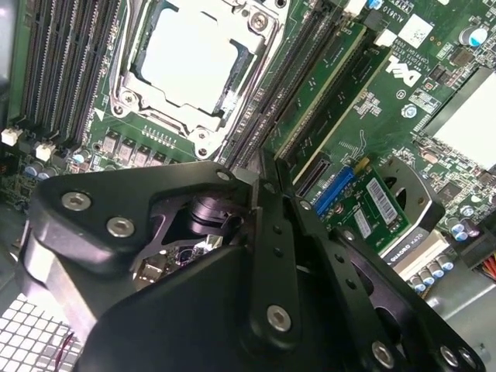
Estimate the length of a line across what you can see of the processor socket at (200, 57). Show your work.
Physical span: about 6.7 cm
Opposite edges: (138, 26), (255, 85)
Apparent span = sqrt((255 - 138)^2 + (85 - 26)^2) = 131 px
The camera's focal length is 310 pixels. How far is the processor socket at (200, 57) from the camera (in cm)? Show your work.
Depth = focal length * physical span / apparent span = 310 * 6.7 / 131 = 15.9 cm
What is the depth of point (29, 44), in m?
0.166
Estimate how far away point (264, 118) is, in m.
0.181
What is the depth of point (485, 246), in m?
0.201
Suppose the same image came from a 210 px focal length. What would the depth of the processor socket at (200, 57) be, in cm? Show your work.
Depth = focal length * physical span / apparent span = 210 * 6.7 / 131 = 10.7 cm
